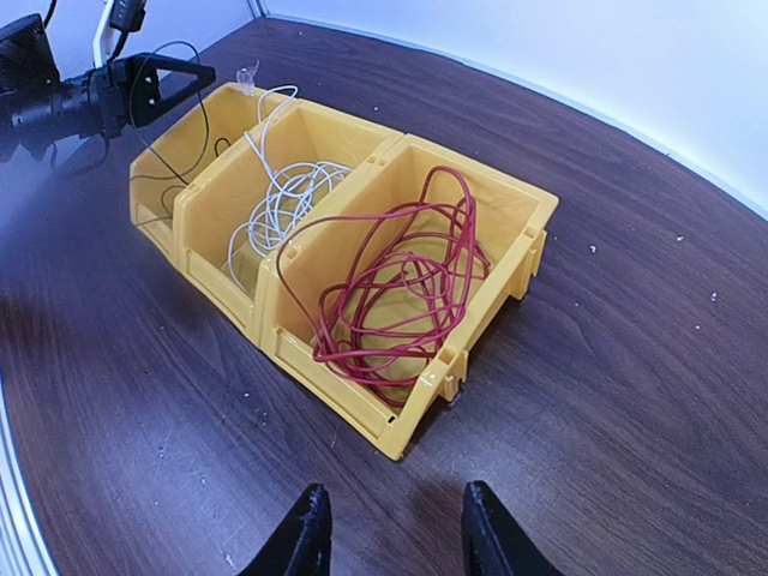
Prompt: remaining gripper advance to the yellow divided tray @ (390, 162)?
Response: 21.7 centimetres

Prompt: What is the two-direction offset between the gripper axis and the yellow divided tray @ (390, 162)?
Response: 0.2 centimetres to the left, then 5.6 centimetres up

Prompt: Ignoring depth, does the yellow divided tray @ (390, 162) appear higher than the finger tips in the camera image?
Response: yes

